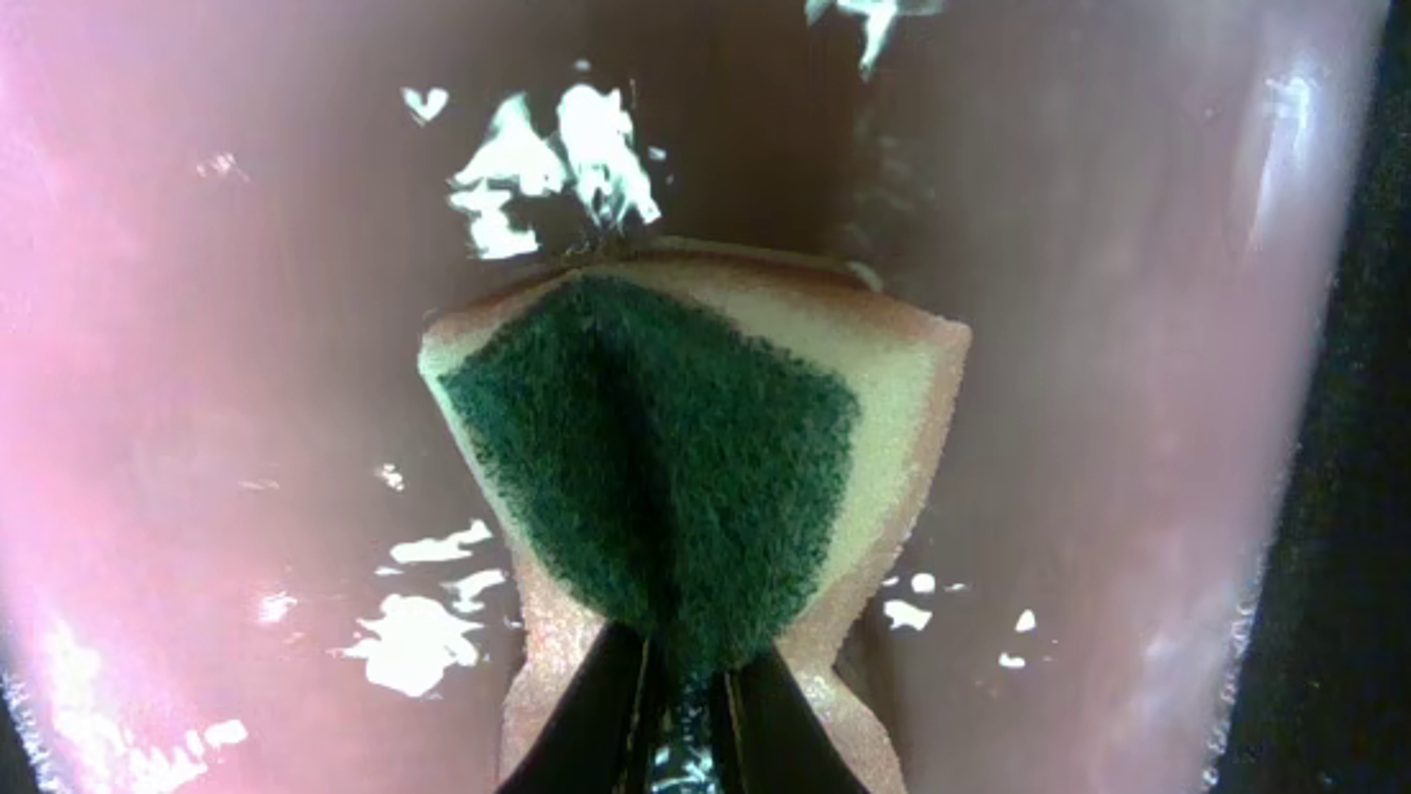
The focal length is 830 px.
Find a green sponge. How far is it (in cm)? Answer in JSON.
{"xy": [656, 429], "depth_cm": 8.2}
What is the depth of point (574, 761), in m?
0.059
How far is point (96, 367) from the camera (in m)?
0.103
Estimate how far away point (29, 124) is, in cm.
9.3
